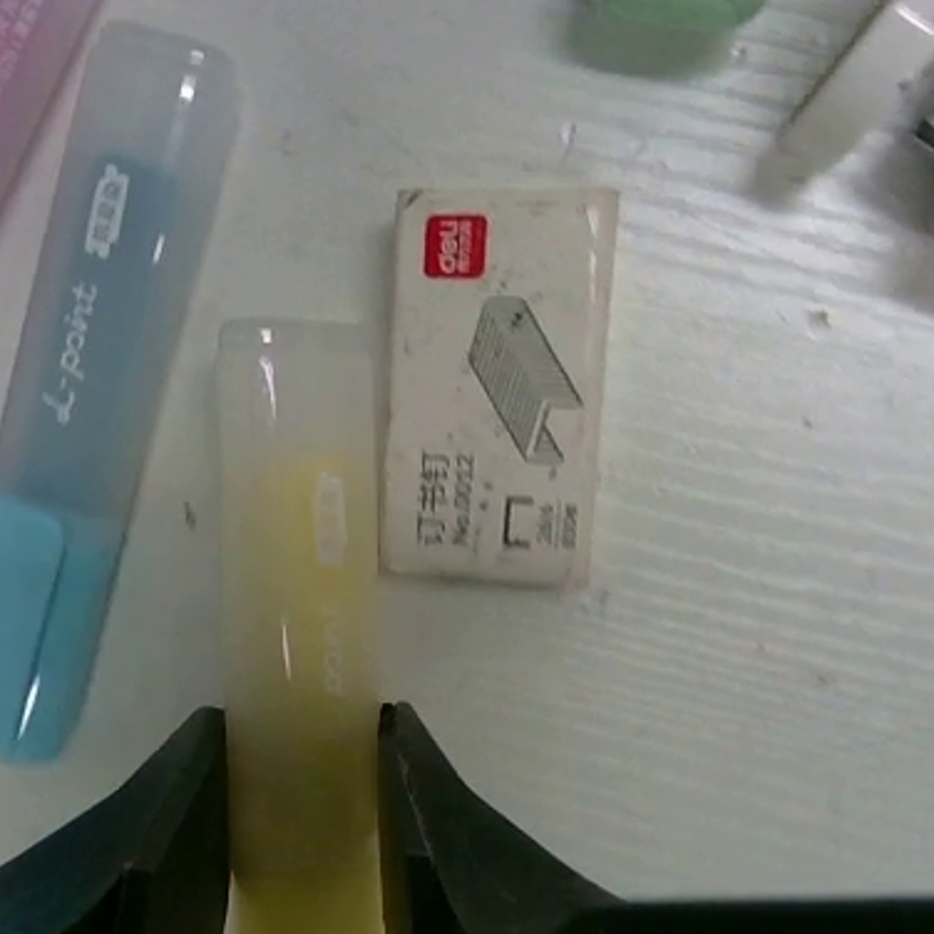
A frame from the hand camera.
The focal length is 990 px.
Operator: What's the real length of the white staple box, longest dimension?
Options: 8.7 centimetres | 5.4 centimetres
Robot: 5.4 centimetres
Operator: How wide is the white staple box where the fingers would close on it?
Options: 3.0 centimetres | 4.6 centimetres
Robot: 3.0 centimetres
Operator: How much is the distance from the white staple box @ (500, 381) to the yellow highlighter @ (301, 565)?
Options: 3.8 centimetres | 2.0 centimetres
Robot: 3.8 centimetres
